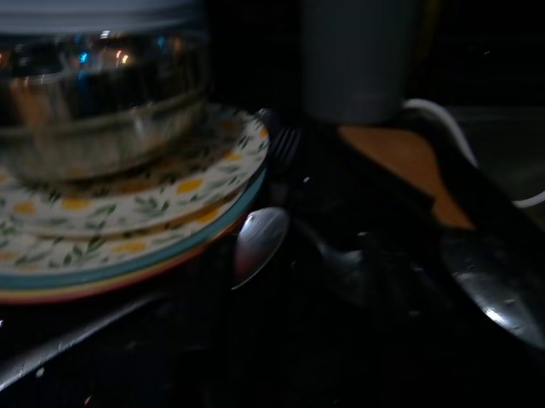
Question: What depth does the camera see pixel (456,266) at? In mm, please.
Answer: About 174 mm

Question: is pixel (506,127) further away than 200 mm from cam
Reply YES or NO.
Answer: YES

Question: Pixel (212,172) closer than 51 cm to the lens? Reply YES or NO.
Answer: YES

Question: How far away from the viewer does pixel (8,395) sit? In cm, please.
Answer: About 14.1 cm

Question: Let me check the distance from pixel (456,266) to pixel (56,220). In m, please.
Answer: About 0.223 m

